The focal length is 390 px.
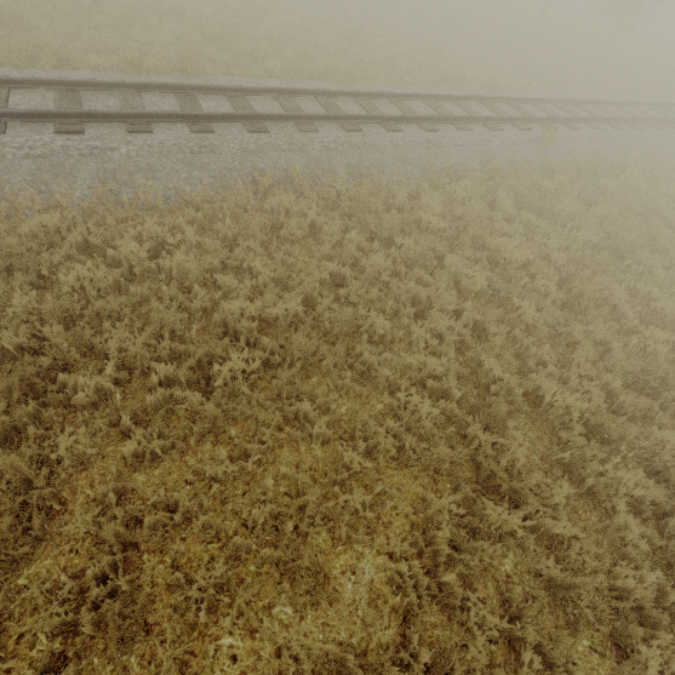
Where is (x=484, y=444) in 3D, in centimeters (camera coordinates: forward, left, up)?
(488, -181, -132)

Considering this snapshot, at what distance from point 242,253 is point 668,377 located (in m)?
7.10

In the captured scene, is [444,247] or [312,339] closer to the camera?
[312,339]

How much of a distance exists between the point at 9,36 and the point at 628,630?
17.4 m

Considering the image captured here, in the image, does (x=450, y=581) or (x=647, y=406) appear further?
(x=647, y=406)

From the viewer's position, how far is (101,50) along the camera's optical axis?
417 inches

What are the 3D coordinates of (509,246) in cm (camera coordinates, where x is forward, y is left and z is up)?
(792, -350, 186)

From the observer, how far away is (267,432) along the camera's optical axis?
4.53 m

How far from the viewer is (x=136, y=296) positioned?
5743 millimetres

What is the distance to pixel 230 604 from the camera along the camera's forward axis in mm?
3787

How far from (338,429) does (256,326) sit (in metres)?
1.89

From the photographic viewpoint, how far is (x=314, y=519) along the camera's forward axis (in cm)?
427

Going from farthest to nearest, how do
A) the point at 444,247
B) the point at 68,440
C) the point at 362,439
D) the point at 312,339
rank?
1. the point at 444,247
2. the point at 312,339
3. the point at 362,439
4. the point at 68,440

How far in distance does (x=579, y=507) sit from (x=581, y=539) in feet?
2.31

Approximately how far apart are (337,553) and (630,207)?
12017 millimetres

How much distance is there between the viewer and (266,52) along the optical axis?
1303cm

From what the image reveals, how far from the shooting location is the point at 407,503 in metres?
4.73

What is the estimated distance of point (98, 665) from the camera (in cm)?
301

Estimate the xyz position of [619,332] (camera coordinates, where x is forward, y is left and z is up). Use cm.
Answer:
(761, -546, 10)

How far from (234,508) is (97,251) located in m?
4.79

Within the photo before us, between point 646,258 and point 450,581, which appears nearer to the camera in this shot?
point 450,581

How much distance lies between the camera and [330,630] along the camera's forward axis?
381 centimetres

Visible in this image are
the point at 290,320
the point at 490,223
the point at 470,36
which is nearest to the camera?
the point at 290,320
